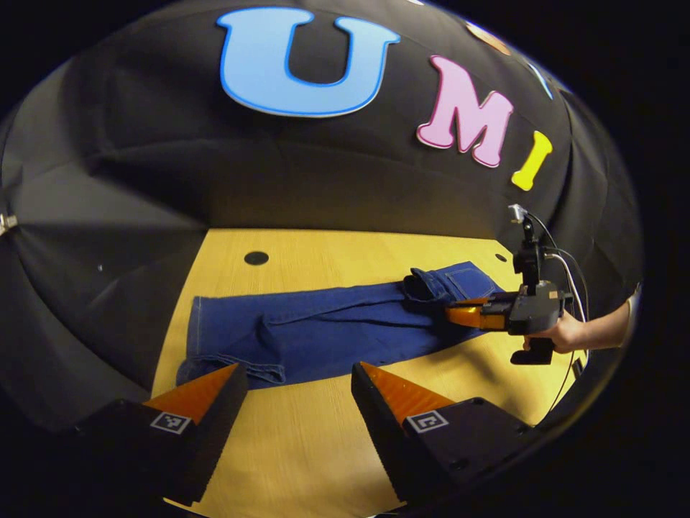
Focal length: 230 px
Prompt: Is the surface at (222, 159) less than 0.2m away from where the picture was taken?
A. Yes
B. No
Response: B. No

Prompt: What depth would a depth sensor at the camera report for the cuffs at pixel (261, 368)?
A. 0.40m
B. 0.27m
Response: B. 0.27m

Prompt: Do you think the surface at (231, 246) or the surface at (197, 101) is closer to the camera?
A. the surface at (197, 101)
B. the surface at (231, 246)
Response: A. the surface at (197, 101)

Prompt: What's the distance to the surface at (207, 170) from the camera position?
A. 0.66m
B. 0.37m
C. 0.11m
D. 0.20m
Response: B. 0.37m

